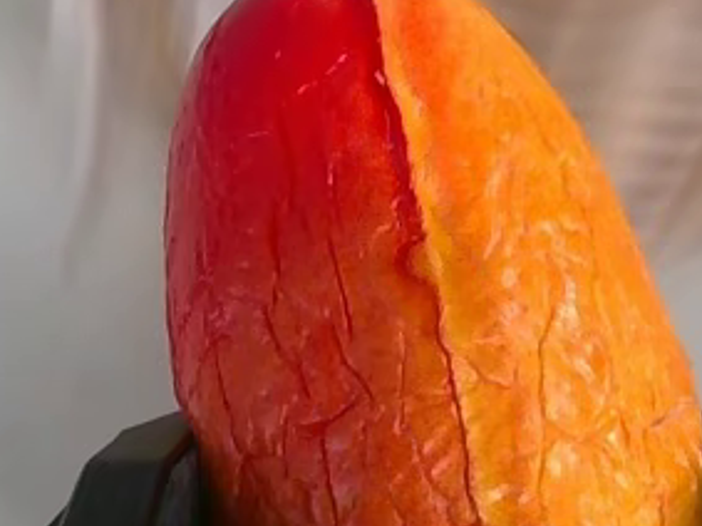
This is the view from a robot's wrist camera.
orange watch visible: Nope
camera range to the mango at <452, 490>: 2.6 inches
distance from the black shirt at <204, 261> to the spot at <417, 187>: Not in view
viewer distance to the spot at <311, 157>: 3.1 inches
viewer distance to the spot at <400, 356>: 2.8 inches
